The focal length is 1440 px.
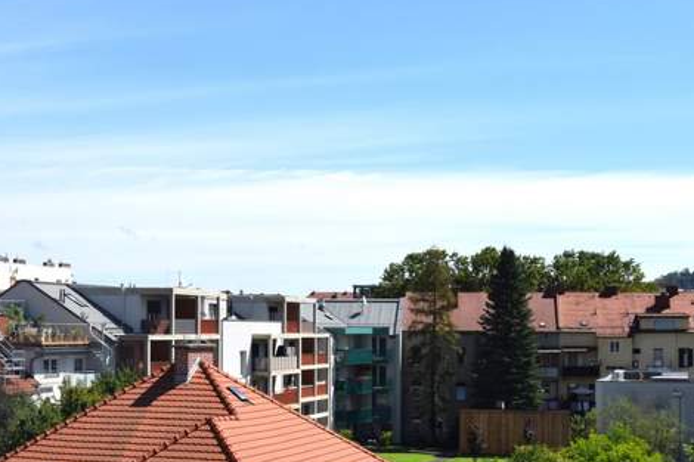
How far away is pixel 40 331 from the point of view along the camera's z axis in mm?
77564

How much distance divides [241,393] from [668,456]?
43707mm

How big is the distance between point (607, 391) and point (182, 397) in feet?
162

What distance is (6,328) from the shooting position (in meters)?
78.1

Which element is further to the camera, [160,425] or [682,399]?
[682,399]

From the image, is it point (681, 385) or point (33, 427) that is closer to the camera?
point (33, 427)

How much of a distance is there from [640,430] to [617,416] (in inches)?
87.8

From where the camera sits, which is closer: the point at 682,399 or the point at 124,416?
the point at 124,416

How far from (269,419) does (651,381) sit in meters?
49.3

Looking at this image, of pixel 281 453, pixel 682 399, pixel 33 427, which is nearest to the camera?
pixel 281 453

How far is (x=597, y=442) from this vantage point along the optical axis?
70934mm

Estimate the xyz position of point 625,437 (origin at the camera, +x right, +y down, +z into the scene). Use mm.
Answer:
(13534, 10058, 71764)

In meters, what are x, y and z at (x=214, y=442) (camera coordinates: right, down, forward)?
(-2.91, 4.64, 31.83)

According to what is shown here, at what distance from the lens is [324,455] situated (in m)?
35.2

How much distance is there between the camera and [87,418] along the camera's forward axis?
35.1m

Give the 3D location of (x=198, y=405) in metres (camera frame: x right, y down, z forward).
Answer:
(-3.53, 4.14, 34.34)

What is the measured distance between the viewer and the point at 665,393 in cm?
7891

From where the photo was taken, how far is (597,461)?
2732 inches

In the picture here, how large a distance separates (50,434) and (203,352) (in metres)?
4.51

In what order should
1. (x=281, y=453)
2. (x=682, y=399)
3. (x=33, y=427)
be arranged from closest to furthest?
(x=281, y=453), (x=33, y=427), (x=682, y=399)

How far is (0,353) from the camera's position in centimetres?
7303

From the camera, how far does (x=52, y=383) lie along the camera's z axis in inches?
3069

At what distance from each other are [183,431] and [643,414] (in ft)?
158
